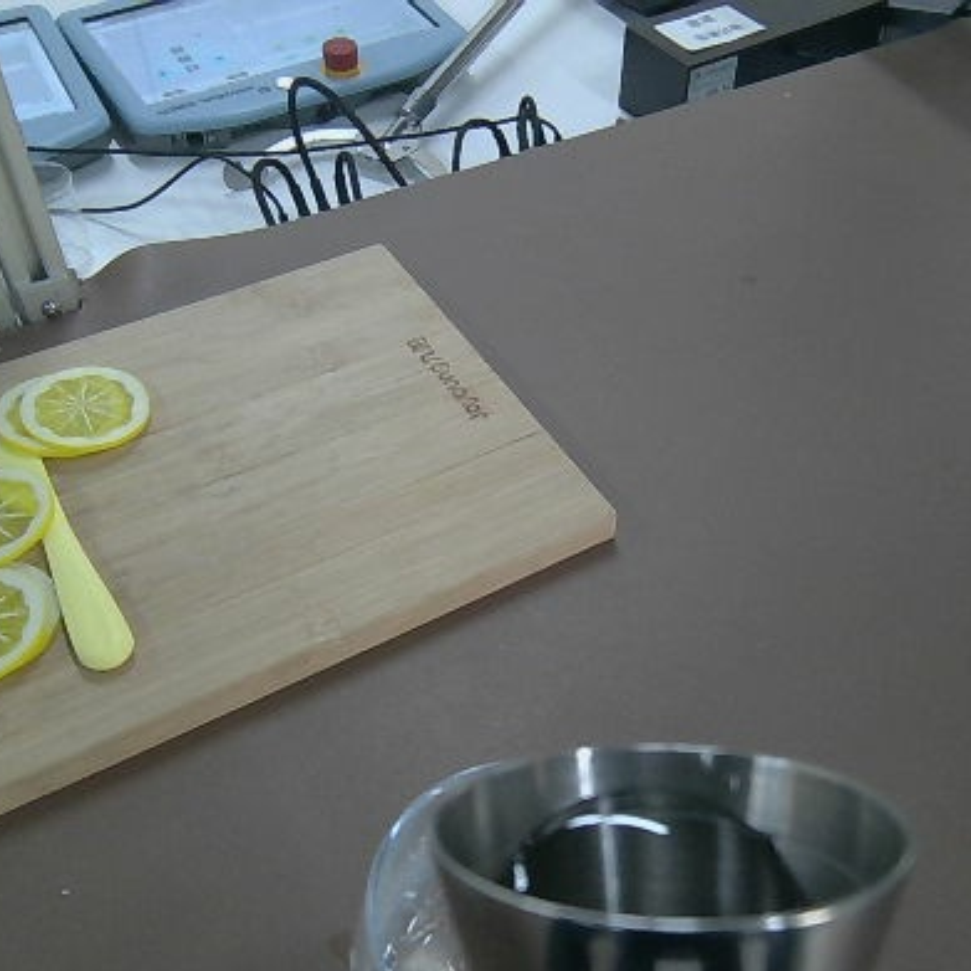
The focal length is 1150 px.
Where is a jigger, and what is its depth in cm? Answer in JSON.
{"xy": [711, 942], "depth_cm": 18.8}
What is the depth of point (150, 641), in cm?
47.2
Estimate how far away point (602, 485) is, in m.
0.562
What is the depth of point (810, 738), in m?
0.476
